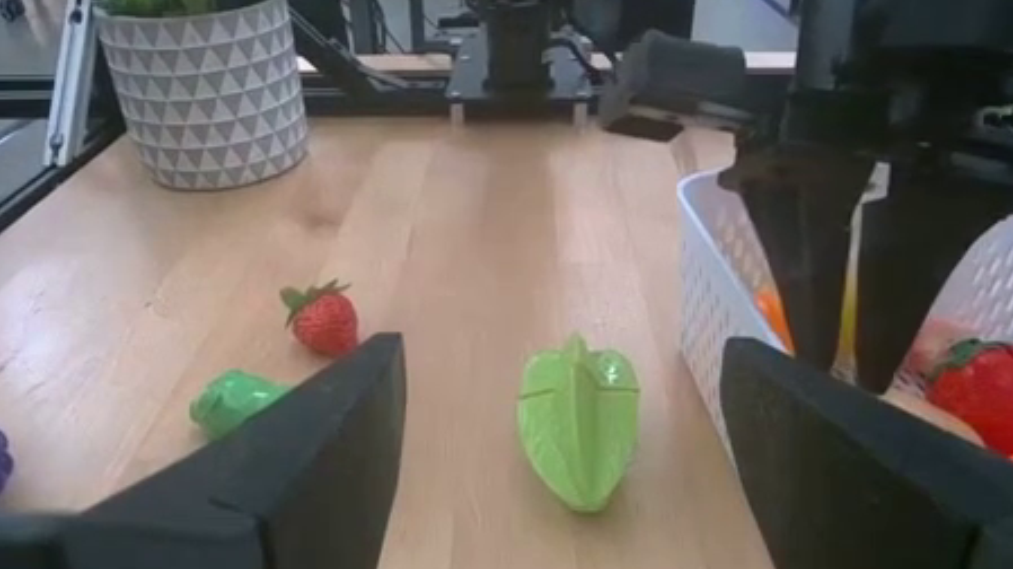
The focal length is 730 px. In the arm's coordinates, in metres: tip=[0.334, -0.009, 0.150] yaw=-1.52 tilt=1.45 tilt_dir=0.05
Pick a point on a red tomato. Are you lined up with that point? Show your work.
Red tomato: pixel (996, 394)
Where the gripper would land, going straight down: below the image
Error right in the image ≈ 0.187 m
Error up in the image ≈ 0.143 m
Image right, in the arm's axes = (cos(yaw), sin(yaw)) = (cos(-1.52), sin(-1.52)) = (0.051, -0.999)
Image up, in the arm's axes = (-sin(yaw), cos(yaw)) = (0.999, 0.051)
Move = error right × image right + error up × image up = 0.187 × (0.051, -0.999) + 0.143 × (0.999, 0.051) = (0.152, -0.180) m
New position = tip + move = (0.334, -0.009) + (0.152, -0.180) = (0.486, -0.189) m
Length of the move = √(0.152² + (-0.180)²) = 0.236 m
Lined up (within 0.02 m)? 0.236 ≥ 0.02, so no
